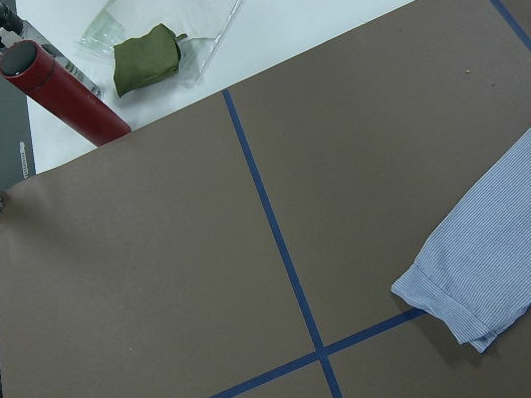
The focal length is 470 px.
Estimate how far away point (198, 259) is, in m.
0.596
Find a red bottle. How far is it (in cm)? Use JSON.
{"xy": [27, 64], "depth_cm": 63.0}
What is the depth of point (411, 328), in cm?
51.2
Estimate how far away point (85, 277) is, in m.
0.619
